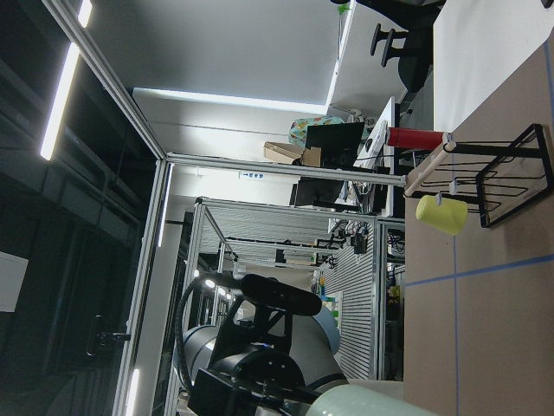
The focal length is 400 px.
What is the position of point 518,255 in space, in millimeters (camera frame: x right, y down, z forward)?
(458, 93, 757)

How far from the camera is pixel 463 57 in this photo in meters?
1.32

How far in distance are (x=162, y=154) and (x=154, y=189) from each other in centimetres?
16.2

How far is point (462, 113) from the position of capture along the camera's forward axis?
1.28 metres

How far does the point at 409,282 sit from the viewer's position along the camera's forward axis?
1368 mm

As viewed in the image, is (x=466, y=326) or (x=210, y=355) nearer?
(x=210, y=355)

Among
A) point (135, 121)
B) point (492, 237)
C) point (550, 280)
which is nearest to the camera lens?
point (550, 280)

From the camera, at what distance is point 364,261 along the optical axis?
217.4cm

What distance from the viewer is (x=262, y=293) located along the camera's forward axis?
37.9cm

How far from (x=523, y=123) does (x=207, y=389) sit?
2.580 feet

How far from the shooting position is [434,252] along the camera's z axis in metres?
1.17

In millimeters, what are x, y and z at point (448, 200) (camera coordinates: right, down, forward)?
(360, -12, 838)

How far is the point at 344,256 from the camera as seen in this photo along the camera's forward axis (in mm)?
2820

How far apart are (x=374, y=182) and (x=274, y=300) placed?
3.832 ft

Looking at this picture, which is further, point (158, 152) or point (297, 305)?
point (158, 152)

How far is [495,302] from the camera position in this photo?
32.29 inches

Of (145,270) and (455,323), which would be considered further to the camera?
(145,270)

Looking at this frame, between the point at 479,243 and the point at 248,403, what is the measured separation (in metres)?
0.81

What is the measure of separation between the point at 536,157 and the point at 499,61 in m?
0.51

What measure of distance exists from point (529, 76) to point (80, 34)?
919 mm

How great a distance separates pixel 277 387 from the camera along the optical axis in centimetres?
28.4

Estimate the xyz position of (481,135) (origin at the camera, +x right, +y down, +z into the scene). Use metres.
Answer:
(0.484, -0.168, 0.945)

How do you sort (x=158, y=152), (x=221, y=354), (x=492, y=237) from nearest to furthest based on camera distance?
(x=221, y=354) → (x=492, y=237) → (x=158, y=152)
